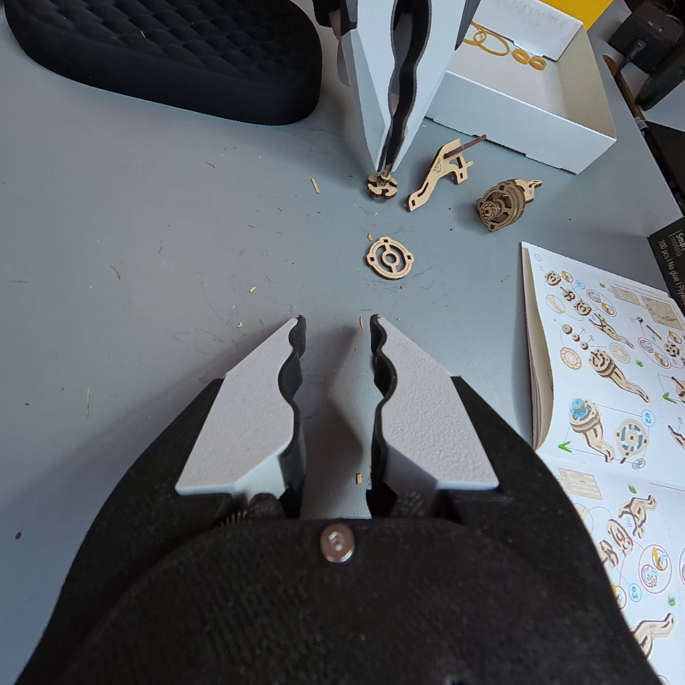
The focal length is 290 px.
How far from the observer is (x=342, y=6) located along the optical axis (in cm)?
13.6

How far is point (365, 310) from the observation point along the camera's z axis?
171mm

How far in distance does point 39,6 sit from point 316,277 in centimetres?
21.5

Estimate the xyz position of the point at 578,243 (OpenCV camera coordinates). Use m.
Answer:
(0.194, -0.081, 0.236)

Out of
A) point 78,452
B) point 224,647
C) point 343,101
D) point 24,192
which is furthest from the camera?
point 343,101

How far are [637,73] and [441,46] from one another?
0.452m

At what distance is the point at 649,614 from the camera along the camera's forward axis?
144 mm

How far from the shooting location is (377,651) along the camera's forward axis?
0.039 metres

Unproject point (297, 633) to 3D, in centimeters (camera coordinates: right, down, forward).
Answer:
(-0.6, 4.1, 4.1)

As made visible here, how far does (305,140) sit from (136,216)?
0.123 m

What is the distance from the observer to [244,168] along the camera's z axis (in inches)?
7.22

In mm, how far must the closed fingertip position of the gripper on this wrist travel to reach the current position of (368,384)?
39

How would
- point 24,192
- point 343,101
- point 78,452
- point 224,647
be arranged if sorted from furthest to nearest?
point 343,101
point 24,192
point 78,452
point 224,647

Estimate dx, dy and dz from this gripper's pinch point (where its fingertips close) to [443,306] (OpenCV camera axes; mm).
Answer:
(66, -10, 32)

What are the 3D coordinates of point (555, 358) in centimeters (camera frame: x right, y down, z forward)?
(12.8, 1.0, 17.3)

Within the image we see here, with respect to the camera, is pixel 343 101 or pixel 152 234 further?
pixel 343 101

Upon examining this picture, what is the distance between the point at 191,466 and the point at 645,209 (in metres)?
0.419

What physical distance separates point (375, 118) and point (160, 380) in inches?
7.13

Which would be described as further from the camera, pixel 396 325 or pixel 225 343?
pixel 396 325

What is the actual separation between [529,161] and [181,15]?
288 mm

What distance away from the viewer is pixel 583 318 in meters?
0.196

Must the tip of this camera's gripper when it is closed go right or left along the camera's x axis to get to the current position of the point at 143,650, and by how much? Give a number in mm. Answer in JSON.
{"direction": "left", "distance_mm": 26}

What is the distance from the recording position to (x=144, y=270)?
148 mm

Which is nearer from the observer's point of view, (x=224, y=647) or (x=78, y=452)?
(x=224, y=647)

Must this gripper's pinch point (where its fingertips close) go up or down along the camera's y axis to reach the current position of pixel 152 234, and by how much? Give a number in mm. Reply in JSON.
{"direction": "up", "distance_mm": 45}

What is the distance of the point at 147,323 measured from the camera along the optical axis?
14.0 cm

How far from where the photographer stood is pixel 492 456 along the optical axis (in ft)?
0.226
